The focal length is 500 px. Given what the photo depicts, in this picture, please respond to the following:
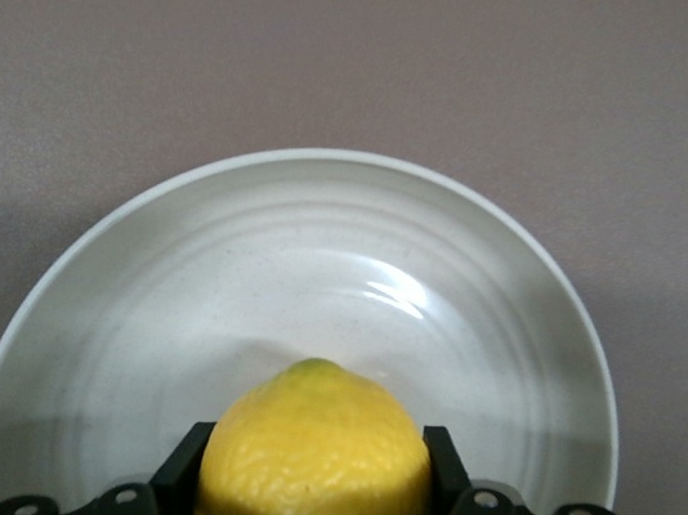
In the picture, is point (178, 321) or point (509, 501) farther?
point (178, 321)

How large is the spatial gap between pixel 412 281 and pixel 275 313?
45mm

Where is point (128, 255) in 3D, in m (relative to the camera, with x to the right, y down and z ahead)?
(-0.060, 0.000, 0.140)

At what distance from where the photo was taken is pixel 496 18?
0.563 feet

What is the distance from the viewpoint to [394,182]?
0.478 ft

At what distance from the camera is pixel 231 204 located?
144 mm

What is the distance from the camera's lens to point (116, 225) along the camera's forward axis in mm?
134

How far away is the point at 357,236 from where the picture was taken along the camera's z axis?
0.155 m

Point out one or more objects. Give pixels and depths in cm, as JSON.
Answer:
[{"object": "lemon", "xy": [312, 474], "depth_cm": 10.9}]

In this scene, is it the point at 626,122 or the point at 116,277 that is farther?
the point at 626,122

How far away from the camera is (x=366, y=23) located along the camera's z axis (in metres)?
0.164

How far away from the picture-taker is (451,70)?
169mm

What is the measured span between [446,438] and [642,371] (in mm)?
92

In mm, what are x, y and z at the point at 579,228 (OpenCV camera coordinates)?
(85, -10, 179)

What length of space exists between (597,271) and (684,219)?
0.134 feet

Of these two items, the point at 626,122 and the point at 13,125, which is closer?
the point at 13,125

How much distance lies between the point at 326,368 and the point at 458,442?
0.206 feet

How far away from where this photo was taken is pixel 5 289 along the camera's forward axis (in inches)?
5.95
